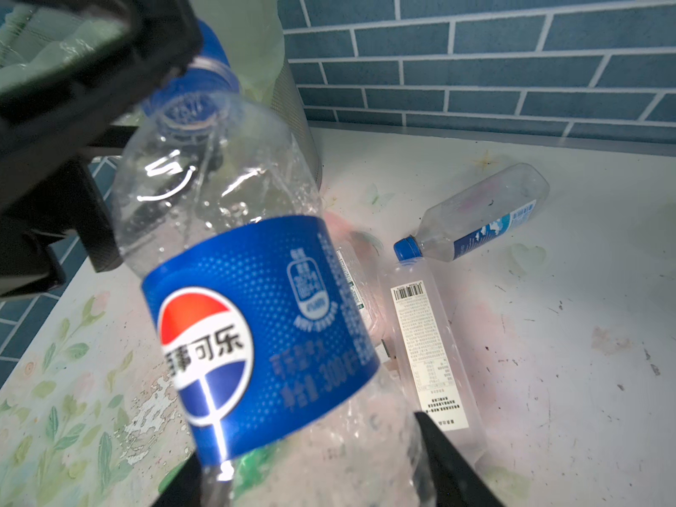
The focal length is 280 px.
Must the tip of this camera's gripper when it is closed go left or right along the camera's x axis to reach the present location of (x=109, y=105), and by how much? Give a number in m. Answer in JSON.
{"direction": "left", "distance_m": 0.045}

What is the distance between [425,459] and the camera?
0.218 ft

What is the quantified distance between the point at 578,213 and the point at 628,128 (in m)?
0.129

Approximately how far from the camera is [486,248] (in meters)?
0.356

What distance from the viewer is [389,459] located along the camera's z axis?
0.062m

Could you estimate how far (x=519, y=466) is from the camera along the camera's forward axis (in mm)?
264

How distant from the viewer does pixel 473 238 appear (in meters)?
0.319

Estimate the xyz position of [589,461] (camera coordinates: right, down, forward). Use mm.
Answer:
(219, 170, 256)

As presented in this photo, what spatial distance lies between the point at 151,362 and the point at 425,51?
555 mm

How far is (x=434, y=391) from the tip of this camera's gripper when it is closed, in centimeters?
19.4

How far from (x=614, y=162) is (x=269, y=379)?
47.4 centimetres

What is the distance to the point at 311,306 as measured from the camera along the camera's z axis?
0.065 metres

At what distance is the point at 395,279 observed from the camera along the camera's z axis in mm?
306

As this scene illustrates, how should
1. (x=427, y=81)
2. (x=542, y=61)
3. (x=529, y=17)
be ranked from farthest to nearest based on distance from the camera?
(x=427, y=81)
(x=542, y=61)
(x=529, y=17)

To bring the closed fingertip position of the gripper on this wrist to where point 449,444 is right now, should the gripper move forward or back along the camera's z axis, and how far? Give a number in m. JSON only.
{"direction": "back", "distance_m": 0.023}

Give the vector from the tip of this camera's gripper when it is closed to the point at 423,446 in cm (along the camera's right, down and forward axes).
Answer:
(2.8, -1.1, -2.4)

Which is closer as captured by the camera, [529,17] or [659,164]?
[529,17]

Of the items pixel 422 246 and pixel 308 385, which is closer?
pixel 308 385

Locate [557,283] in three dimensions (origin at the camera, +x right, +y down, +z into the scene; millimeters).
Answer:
(234, 30, 322)

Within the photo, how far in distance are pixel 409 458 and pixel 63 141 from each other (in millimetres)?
101

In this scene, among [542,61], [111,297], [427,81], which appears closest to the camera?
[542,61]

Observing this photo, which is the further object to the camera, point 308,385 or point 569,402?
point 569,402

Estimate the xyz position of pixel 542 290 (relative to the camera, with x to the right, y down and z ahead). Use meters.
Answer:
(0.220, 0.038, 0.322)

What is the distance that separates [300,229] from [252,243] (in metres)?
0.013

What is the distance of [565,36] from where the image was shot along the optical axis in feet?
1.055

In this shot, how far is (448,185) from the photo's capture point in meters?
0.404

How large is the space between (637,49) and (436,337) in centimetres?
33.6
